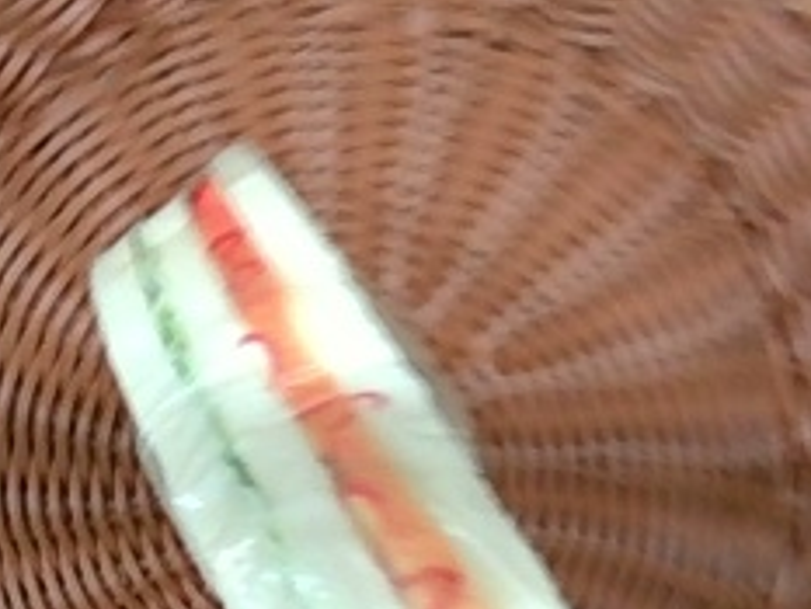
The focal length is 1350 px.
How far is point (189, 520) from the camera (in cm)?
24.2
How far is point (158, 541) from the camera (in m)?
0.32
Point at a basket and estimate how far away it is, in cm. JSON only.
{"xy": [729, 220], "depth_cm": 31.5}
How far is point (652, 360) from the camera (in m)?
0.32
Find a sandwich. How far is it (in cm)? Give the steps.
Location: (339, 502)
Opposite edges: (200, 568), (454, 416)
Size in pixels = sqrt((454 - 200)^2 + (568 - 416)^2) = 296 px
Actual size: about 5.2 cm
Distance from the camera = focal length * actual size / size in pixels = 1350 * 5.2 / 296 = 23.7 cm
